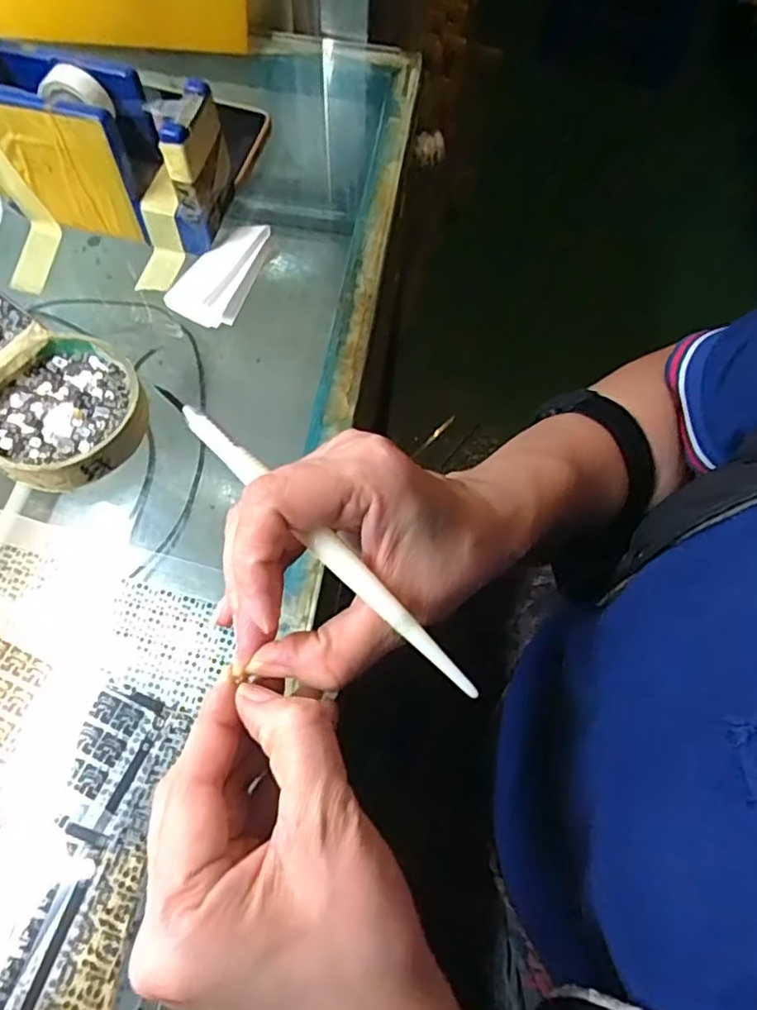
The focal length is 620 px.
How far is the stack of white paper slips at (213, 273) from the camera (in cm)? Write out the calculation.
Edge pixels: (258, 225), (206, 328)
Real size across the view ≈ 6.7 cm
Size in pixels = √((258 − 206)² + (328 − 225)²) = 115 px
Distance = focal length × real size / size in pixels = 620 × 6.7 / 115 = 36.1 cm
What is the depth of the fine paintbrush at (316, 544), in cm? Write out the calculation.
Edge pixels: (166, 390), (476, 698)
Real size across the view ≈ 14.7 cm
Size in pixels = √((476 − 166)² + (698 − 390)²) = 437 px
Distance = focal length × real size / size in pixels = 620 × 14.7 / 437 = 20.9 cm
